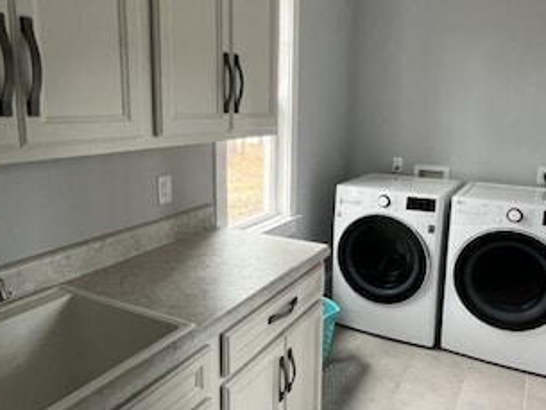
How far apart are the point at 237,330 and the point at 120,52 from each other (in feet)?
2.73

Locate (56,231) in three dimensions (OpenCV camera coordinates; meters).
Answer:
(-0.67, 0.08, 1.48)

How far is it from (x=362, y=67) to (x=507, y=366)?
2.22 meters

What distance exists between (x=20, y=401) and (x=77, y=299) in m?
0.29

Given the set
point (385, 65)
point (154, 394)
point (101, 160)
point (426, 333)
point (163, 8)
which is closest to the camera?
point (154, 394)

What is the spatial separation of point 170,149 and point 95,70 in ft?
2.27

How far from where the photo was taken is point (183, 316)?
1.26 m

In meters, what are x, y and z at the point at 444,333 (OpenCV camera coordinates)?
(1.05, 0.77, 2.82)

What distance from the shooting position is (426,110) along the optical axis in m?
3.29

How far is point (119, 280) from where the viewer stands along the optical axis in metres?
1.51

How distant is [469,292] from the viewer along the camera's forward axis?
267cm

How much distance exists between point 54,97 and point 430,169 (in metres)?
2.79

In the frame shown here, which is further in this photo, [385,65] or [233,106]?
[385,65]

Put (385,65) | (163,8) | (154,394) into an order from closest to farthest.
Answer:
(154,394) < (163,8) < (385,65)

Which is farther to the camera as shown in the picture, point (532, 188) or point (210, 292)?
point (532, 188)

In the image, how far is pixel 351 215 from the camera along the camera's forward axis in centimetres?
290

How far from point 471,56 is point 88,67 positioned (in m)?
2.73

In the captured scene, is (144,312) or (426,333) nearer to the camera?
(144,312)

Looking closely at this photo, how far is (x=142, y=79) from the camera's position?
1309 mm

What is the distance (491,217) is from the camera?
253 cm

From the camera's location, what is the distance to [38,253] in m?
1.44

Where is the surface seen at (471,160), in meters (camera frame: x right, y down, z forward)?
(1.40, -0.32, 3.19)

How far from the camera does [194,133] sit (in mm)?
1508
